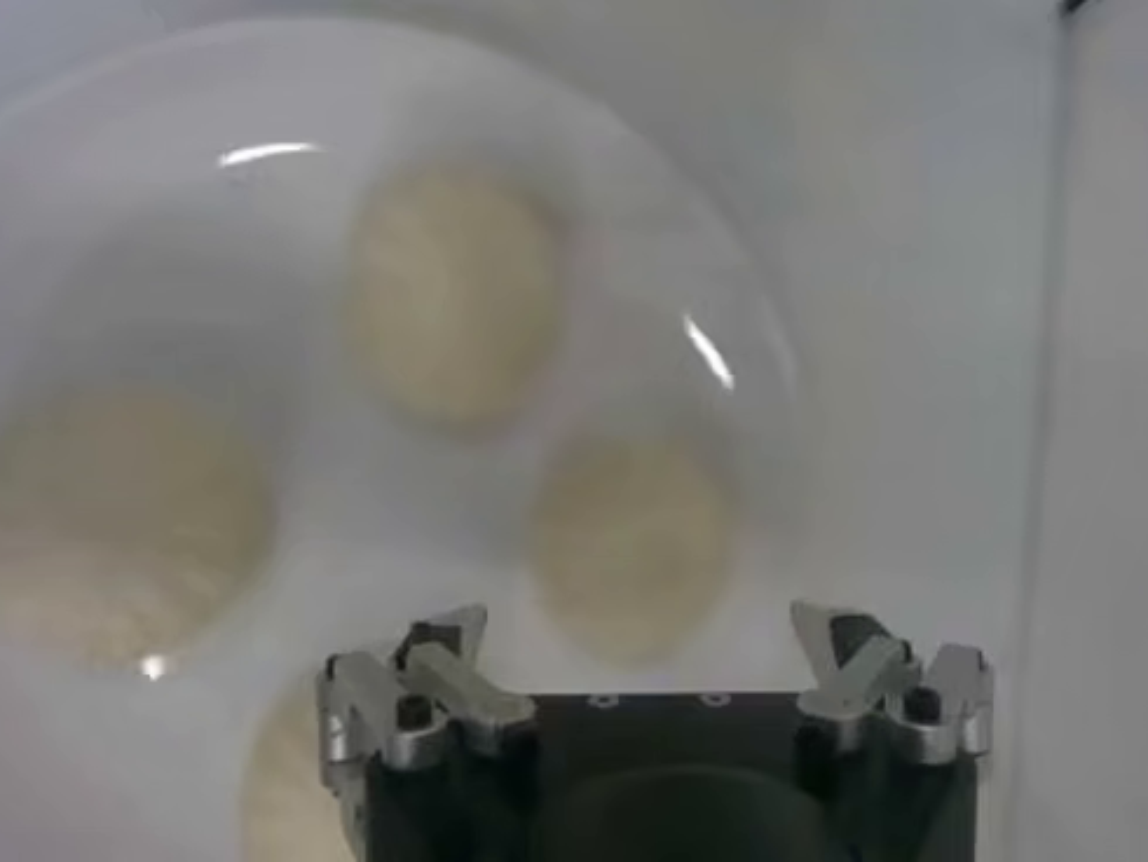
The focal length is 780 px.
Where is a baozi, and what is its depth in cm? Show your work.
Pixel: (631, 544)
Opposite edges: (632, 439), (632, 661)
Apparent size = 661 - 439 = 222 px
Physical size ≈ 8.5 cm
Distance = focal length * physical size / apparent size = 780 * 8.5 / 222 = 29.9 cm
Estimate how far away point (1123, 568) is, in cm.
32.8
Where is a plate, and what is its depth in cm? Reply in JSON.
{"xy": [202, 237], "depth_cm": 24.5}
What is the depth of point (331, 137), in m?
0.250
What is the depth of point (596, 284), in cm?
28.6
